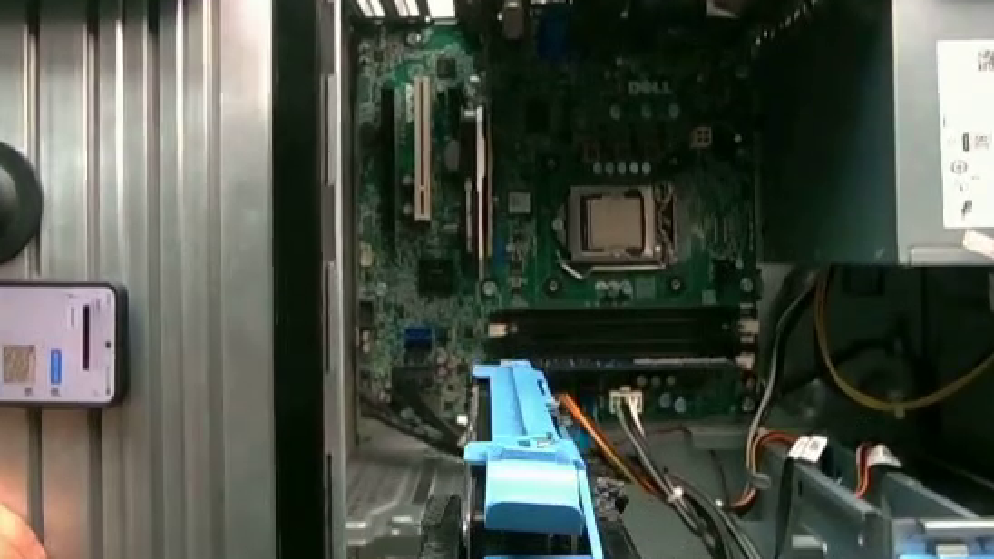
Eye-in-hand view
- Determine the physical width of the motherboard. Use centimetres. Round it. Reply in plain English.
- Maybe 24 centimetres.
